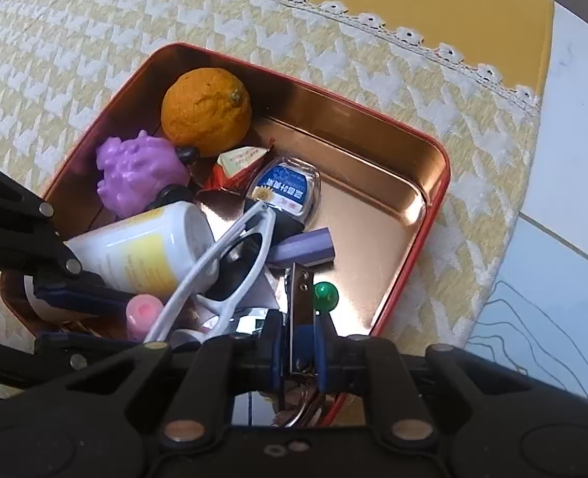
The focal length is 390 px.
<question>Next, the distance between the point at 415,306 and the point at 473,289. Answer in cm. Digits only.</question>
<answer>3.8</answer>
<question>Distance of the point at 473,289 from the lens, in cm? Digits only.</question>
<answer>21.2</answer>
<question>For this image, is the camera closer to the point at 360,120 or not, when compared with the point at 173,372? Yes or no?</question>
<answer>No.</answer>
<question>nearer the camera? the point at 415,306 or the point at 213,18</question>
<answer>point at 415,306</answer>
